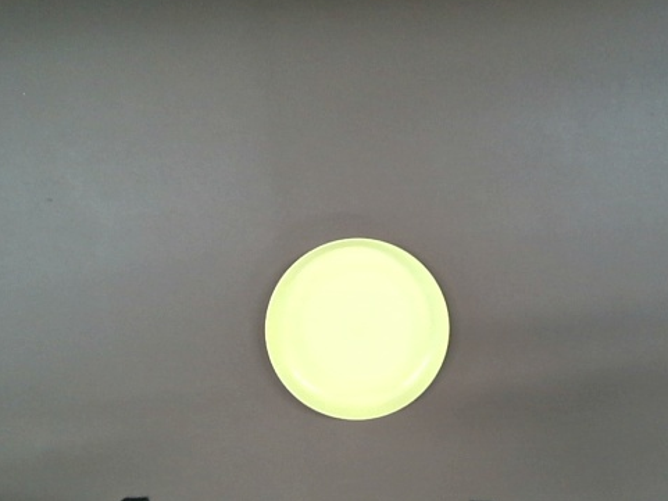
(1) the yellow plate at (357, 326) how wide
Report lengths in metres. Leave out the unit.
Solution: 0.188
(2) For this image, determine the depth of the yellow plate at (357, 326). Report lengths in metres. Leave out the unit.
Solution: 0.548
